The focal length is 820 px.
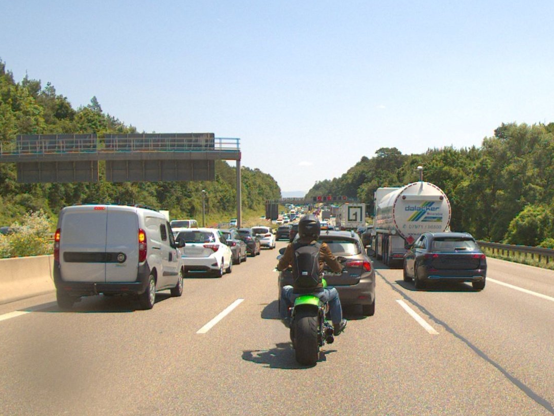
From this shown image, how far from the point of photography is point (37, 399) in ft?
24.7

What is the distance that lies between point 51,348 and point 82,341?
694mm

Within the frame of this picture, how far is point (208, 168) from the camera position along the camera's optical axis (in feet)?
241

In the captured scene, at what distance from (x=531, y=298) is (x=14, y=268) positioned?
1135 centimetres

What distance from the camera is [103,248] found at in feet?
50.4

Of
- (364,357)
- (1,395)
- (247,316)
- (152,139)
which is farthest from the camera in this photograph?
(152,139)

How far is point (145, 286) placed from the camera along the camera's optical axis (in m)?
15.4

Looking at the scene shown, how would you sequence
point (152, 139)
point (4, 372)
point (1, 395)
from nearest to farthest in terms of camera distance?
point (1, 395) → point (4, 372) → point (152, 139)

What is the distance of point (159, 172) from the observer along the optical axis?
7375 centimetres

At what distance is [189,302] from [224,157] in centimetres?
5543

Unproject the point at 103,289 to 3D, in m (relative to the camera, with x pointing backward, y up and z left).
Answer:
(-15.19, -1.40, 3.12)

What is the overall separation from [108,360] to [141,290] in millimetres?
5696

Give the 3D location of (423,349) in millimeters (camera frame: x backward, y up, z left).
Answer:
(-10568, -1746, -1898)

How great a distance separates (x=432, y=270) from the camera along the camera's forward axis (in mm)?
20934

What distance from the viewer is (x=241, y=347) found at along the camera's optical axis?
35.4 feet

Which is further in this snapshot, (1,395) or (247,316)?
(247,316)

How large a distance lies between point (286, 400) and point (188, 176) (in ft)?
220

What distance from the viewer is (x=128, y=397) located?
7566 millimetres

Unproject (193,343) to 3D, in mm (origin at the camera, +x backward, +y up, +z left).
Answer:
(-11151, -1725, 1118)

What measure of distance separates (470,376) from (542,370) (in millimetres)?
927

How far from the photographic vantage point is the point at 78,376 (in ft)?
28.7

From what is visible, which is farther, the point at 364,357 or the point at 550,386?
the point at 364,357

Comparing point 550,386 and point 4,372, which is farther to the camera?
point 4,372
